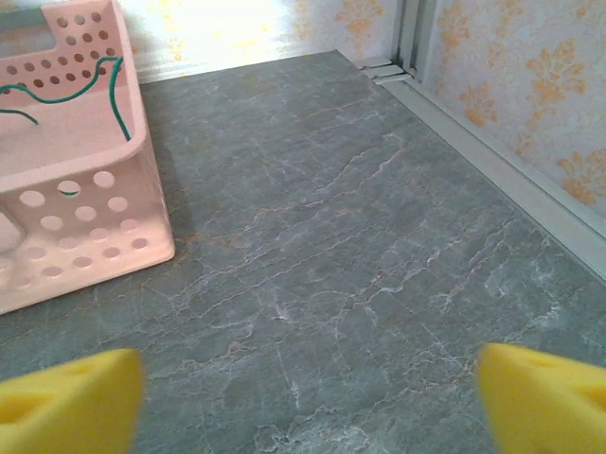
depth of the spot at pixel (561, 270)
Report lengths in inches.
8.1 in
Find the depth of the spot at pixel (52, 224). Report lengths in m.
0.167 m
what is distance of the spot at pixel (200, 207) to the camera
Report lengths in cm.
25.4 cm
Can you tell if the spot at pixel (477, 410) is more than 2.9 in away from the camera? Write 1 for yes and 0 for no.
1
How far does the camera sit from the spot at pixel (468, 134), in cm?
35.2 cm
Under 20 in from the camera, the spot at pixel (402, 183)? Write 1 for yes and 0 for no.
1
